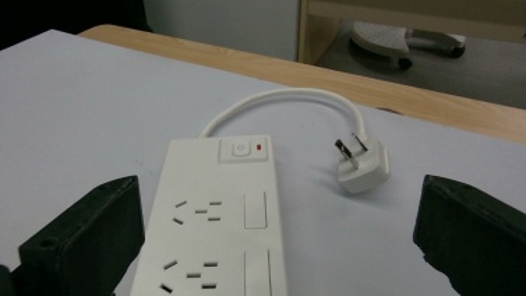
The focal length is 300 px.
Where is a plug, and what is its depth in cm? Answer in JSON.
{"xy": [364, 165], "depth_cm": 21.6}
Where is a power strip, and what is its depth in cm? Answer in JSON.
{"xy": [209, 289], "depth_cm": 16.1}
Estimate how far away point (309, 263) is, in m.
0.195
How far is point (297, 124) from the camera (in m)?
0.296
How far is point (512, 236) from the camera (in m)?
0.064
